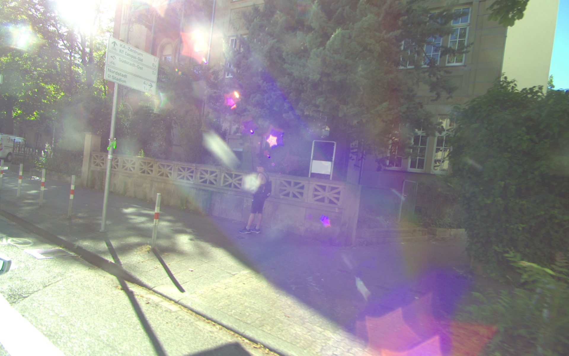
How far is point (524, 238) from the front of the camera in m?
4.85

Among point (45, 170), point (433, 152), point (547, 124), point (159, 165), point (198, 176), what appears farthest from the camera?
point (45, 170)

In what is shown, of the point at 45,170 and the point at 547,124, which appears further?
the point at 45,170

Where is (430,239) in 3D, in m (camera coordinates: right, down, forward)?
(4.32, 1.55, 8.77)

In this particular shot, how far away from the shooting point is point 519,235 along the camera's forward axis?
16.0 feet

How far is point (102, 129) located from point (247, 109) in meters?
9.68

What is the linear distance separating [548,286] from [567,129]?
250 cm

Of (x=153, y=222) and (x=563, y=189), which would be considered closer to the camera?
(x=563, y=189)

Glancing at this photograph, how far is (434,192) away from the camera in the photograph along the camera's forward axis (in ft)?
31.8

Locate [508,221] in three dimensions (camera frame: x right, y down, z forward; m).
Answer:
(3.78, 0.58, 4.96)

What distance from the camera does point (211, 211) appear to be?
8472 mm

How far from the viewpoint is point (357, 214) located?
676 centimetres

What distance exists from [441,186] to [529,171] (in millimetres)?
4850

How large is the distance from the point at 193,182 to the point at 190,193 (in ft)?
1.07

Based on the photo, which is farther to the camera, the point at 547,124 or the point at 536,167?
the point at 536,167

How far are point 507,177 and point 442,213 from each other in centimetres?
542

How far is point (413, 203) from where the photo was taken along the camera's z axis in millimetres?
11506

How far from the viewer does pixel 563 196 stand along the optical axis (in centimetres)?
460

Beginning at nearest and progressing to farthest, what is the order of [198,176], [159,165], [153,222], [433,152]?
[153,222] → [198,176] → [159,165] → [433,152]

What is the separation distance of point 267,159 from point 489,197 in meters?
7.18

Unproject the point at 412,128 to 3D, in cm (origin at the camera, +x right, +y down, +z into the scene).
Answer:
(335, -146, 776)

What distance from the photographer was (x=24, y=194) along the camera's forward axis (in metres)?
8.57

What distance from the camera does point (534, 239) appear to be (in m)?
4.85
